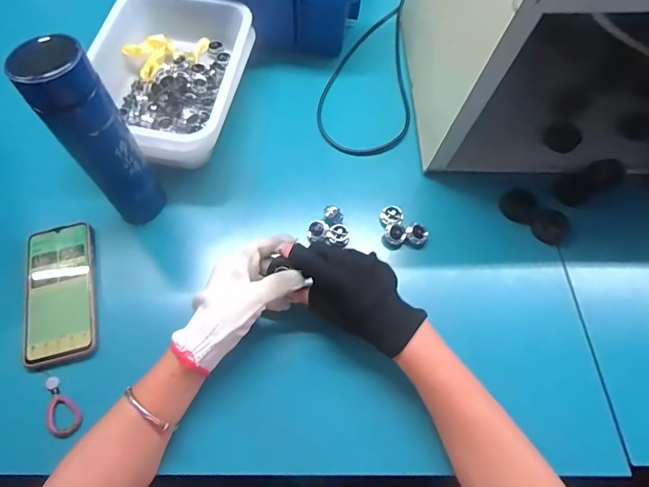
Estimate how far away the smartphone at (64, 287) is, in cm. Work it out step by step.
Opposite edges: (60, 226), (60, 364)
Actual size across the view ≈ 16.2 cm
Apparent size = 364 - 226 = 138 px
Focal length ≈ 400 px
Distance from the camera = focal length × actual size / apparent size = 400 × 16.2 / 138 = 47.0 cm
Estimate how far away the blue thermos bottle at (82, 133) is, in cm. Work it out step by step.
Opposite edges: (27, 40), (159, 213)
Actual size across the view ≈ 22.9 cm
Apparent size = √((159 - 27)² + (213 - 40)²) = 218 px
Distance from the camera = focal length × actual size / apparent size = 400 × 22.9 / 218 = 42.0 cm
